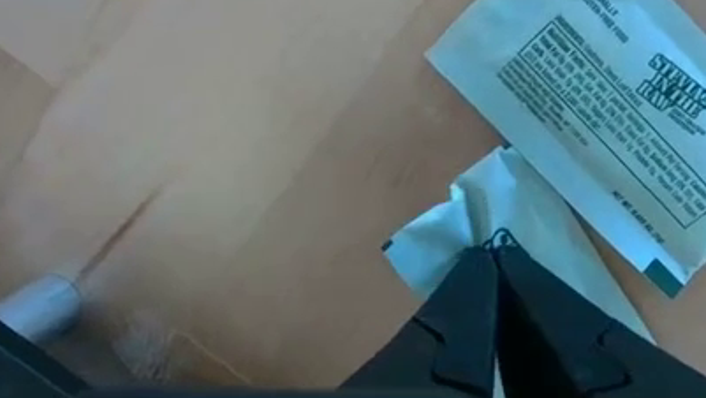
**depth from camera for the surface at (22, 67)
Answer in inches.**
4.5 in

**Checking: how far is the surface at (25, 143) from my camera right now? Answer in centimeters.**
11.8 cm

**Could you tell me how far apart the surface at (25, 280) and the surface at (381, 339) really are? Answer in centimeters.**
7.7 cm

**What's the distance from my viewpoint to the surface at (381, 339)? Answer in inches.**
4.5 in

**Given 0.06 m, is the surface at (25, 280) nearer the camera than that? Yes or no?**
no

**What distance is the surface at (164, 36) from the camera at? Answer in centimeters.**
10.4 cm

